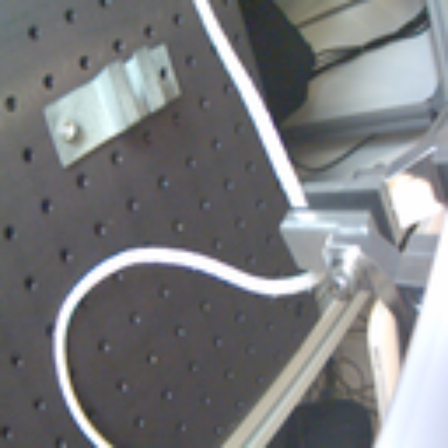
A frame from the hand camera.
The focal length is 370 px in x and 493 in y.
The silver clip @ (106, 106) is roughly 3 cm across.
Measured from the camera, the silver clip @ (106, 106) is 22 cm away.
